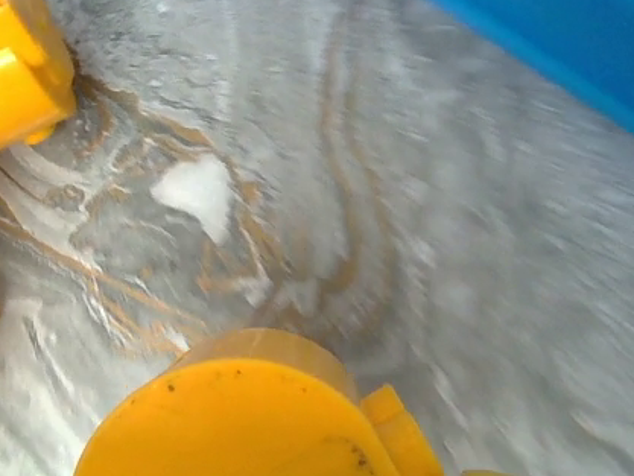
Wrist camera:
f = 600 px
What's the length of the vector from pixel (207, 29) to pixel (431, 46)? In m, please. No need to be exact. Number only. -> 0.06
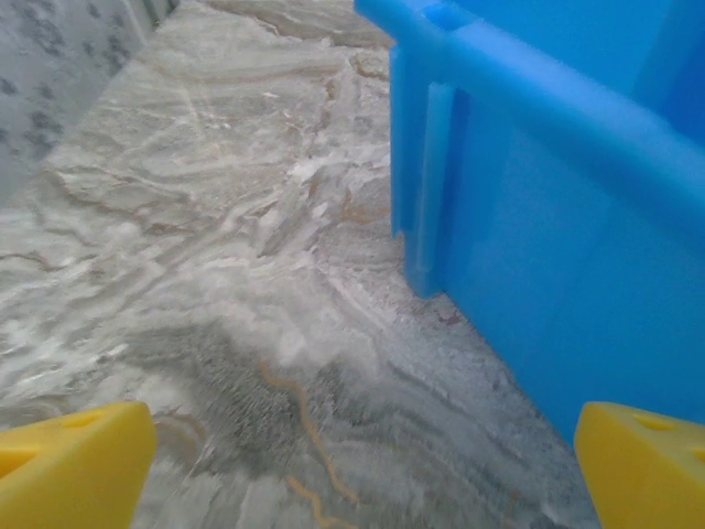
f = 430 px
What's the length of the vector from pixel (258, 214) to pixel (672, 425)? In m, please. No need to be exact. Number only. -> 0.19
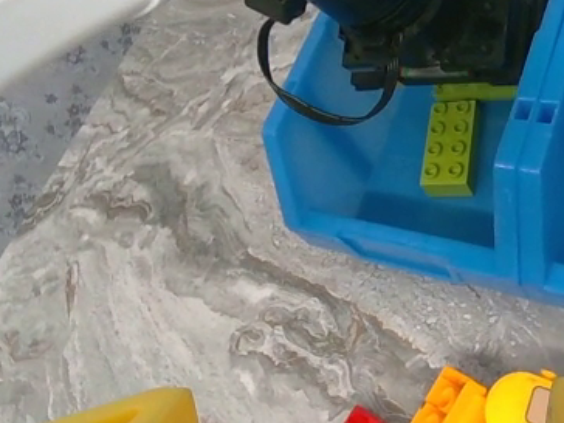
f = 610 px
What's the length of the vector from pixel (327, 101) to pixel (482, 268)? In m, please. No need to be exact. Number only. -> 0.14
